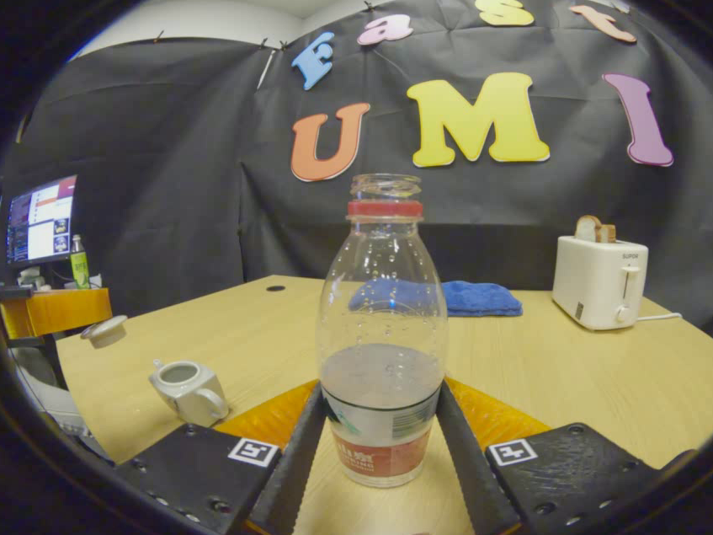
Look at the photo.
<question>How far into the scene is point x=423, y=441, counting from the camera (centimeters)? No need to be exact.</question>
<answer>12</answer>
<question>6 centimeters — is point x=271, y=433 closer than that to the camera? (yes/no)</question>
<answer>No</answer>
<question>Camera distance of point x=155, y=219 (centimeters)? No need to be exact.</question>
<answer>86</answer>
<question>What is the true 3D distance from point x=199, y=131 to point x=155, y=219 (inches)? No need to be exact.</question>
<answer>17</answer>
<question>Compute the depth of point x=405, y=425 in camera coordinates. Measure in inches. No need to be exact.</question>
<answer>4</answer>
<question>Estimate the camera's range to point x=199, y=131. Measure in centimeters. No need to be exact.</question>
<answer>85</answer>
